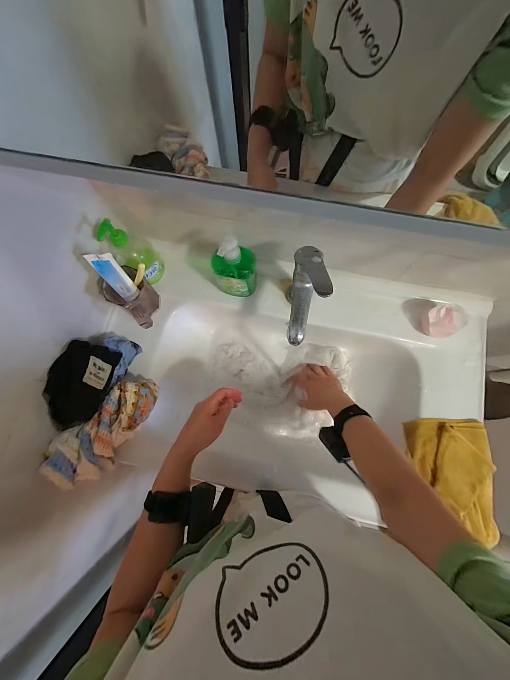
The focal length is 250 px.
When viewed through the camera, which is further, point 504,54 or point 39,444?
point 39,444

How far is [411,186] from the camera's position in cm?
45.7

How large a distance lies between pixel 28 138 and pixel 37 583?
750 millimetres

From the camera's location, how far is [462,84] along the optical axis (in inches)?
13.50

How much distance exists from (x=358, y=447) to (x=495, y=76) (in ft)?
1.770

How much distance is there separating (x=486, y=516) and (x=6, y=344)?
82.8cm

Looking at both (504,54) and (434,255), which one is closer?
(504,54)

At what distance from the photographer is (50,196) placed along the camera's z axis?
36.4 centimetres

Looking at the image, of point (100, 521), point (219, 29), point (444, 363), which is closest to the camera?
point (444, 363)

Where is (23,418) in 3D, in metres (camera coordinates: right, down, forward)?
(-0.362, 0.122, 0.390)

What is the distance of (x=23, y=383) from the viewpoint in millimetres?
383

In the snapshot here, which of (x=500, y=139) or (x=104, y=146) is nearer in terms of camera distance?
(x=104, y=146)

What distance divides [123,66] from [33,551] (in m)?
0.888

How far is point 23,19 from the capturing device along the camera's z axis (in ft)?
0.981

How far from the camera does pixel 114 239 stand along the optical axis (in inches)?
17.47

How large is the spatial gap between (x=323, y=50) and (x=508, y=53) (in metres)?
0.234

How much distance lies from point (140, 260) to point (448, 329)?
25.10 inches

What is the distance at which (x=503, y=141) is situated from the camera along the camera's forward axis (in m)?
1.229

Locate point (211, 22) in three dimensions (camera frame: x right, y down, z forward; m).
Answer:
(-0.123, -0.900, 0.706)

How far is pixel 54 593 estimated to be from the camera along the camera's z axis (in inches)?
21.05

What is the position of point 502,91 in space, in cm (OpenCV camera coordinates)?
(33.0, -33.1, 33.3)

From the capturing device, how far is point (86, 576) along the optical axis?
614mm

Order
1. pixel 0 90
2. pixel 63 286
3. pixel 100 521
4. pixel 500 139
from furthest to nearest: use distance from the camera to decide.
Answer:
pixel 500 139, pixel 100 521, pixel 63 286, pixel 0 90
